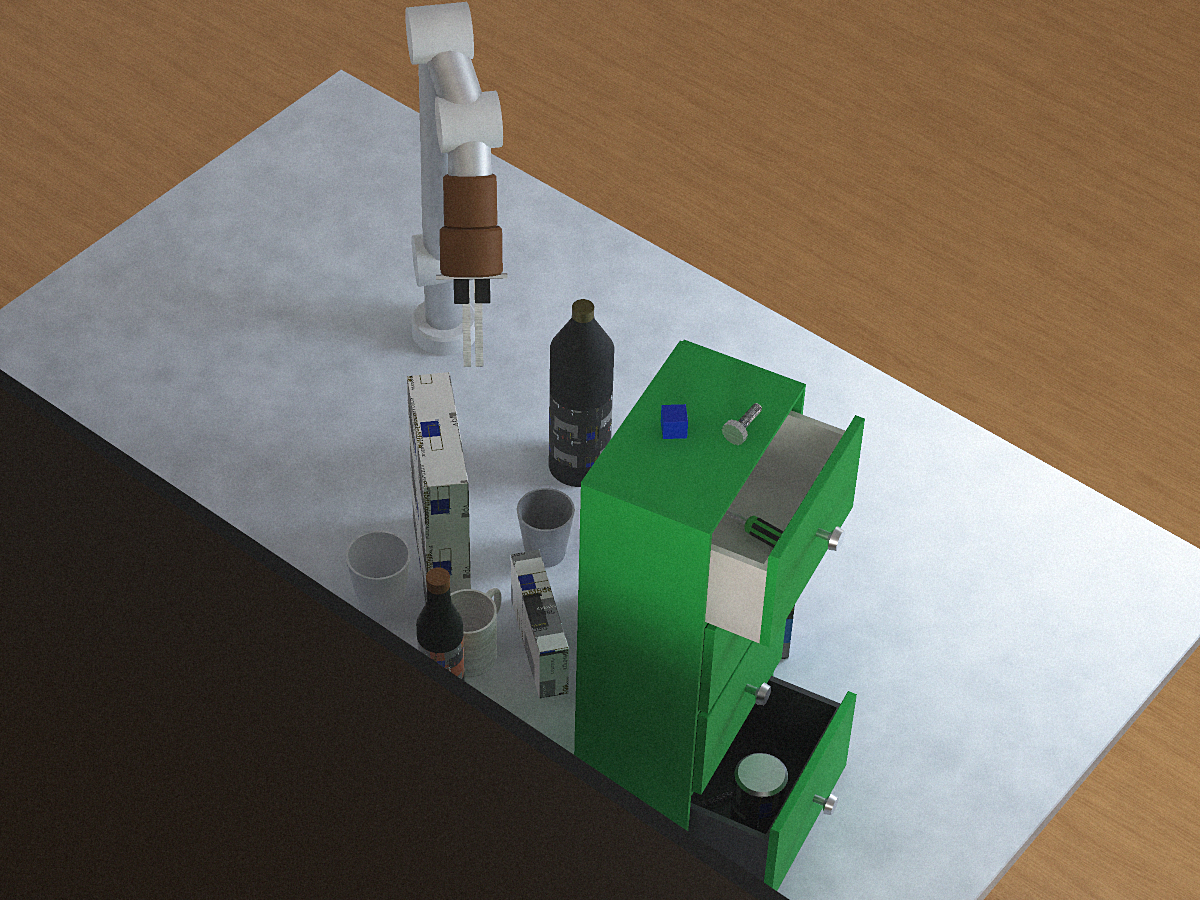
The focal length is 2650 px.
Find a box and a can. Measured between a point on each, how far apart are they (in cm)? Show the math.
Box: at (539, 624), depth ~ 345.1 cm
Can: at (758, 791), depth ~ 323.1 cm
Gap in the image plane ~ 33.2 cm
Depth gap = 345.1 - 323.1 = 22.0 cm
Straight-line distance = sqrt(gap in the image plane**2 + depth gap**2) = sqrt(33.2**2 + 22.0**2) = 39.8 cm
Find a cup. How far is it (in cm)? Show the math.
Location: (379, 573)
Edges: (350, 576), (407, 576)
Apparent span = 407 - 350 = 57 px
Real span ~ 7.5 cm
Distance = focal length * real span / apparent span = 2650 * 7.5 / 57 = 348.7 cm
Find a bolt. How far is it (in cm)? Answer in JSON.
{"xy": [738, 428], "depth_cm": 290.1}
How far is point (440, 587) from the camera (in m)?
3.317
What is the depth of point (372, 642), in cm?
283.4
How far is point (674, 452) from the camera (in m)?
2.912
